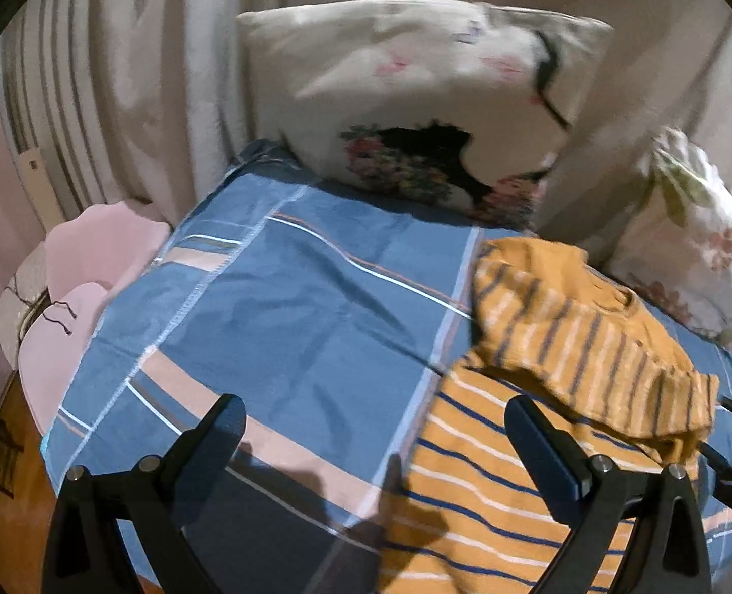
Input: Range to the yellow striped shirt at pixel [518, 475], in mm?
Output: Estimated at 195 mm.
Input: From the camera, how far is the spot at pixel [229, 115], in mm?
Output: The spot at pixel [229, 115] sits about 359 mm away.
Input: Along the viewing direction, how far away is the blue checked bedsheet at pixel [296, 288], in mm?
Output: 285 mm.
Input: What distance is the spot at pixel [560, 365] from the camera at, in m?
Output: It's about 0.237 m away.
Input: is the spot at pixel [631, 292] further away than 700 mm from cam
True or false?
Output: False
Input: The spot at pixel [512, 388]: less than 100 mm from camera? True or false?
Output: False
